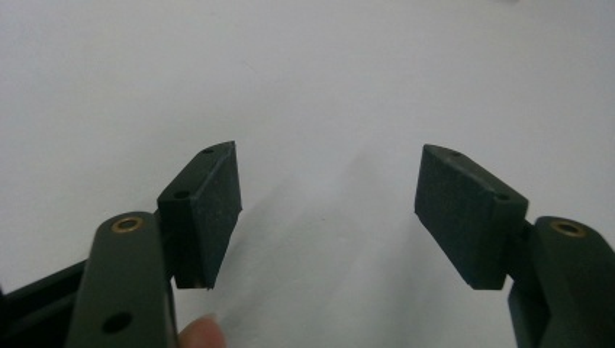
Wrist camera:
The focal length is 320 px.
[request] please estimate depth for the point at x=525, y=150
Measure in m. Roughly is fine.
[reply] 0.15 m
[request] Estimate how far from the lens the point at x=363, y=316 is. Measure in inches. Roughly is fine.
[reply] 4 in
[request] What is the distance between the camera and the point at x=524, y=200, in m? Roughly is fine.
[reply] 0.07 m
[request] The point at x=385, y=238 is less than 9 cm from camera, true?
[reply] no
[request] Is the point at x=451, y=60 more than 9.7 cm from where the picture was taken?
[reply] yes
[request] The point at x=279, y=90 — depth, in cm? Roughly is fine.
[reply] 16 cm
